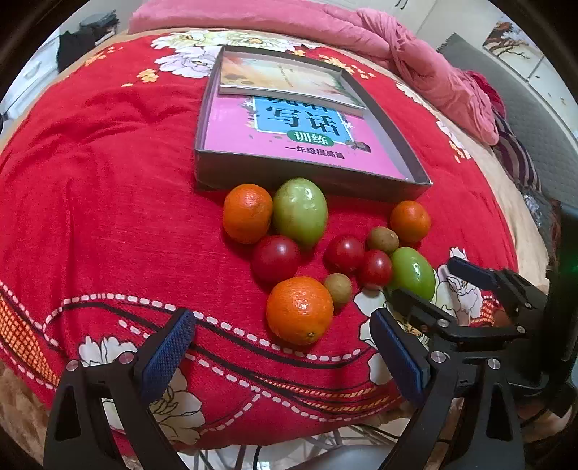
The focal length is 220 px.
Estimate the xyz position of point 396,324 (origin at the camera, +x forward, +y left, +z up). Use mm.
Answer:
(91, -53, -36)

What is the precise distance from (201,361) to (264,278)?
0.066 m

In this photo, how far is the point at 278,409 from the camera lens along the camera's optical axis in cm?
12.0

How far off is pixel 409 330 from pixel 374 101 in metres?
0.303

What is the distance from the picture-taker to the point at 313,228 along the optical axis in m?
0.143

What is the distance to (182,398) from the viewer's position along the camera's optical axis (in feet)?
0.342

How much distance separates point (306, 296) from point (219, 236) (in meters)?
0.070

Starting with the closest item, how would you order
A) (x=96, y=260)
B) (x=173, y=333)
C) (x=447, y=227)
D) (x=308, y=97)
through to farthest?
(x=173, y=333)
(x=96, y=260)
(x=447, y=227)
(x=308, y=97)

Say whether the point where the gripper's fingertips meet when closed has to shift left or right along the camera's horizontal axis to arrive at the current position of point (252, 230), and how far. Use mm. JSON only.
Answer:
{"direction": "left", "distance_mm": 19}

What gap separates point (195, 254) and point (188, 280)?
1.7 cm

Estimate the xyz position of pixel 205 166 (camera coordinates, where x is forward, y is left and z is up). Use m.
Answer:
(0.136, 0.053, 0.055)

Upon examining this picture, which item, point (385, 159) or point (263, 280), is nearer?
point (263, 280)

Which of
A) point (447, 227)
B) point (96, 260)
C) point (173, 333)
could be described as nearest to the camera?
point (173, 333)

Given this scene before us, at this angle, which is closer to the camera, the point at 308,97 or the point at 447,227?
the point at 447,227

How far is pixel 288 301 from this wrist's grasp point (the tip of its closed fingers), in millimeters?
12

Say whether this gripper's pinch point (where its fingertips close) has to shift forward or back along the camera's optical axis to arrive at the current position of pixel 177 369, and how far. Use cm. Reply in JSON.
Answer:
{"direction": "back", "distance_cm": 2.1}

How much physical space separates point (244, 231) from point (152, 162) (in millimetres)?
106

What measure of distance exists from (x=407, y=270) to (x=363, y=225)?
0.055 m

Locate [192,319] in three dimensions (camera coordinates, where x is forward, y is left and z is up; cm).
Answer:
(10.8, 4.9, -3.8)

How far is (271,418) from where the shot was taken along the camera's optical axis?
0.117m

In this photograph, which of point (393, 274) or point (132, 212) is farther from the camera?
point (393, 274)

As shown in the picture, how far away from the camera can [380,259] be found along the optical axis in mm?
157

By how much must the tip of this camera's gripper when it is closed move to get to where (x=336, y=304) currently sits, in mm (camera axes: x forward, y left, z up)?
(15, -36, -4)

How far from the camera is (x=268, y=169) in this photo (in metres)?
0.147

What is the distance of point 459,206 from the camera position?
247 mm

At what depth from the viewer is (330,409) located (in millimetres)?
129

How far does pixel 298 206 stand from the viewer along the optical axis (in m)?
0.141
